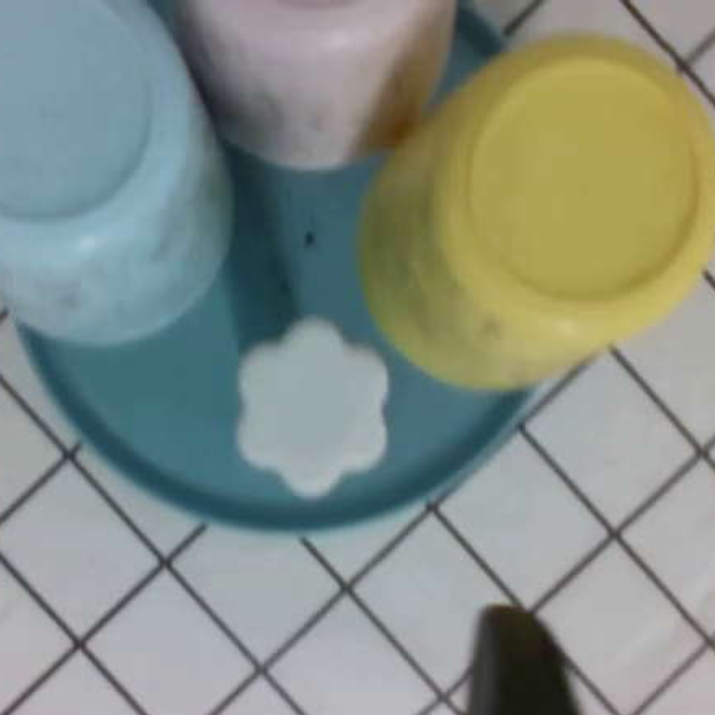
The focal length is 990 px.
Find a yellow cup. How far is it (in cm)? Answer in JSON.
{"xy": [542, 221], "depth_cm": 20.5}
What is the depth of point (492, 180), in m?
0.206
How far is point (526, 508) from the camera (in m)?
0.343
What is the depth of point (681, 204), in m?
0.206
